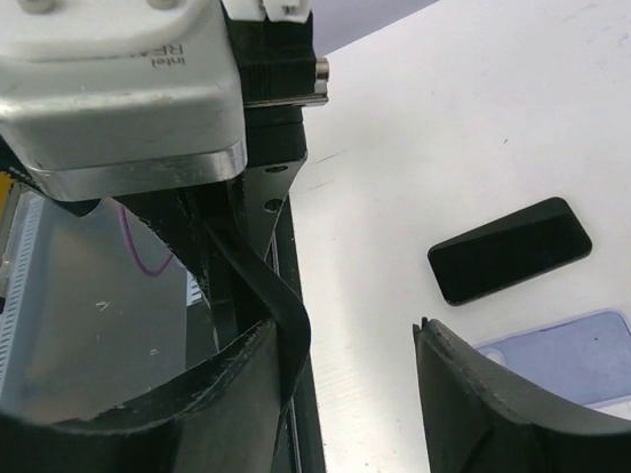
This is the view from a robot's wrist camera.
The estimated length of the phone is 14 centimeters.
From the viewpoint of this photo, the phone is 43 centimeters away.
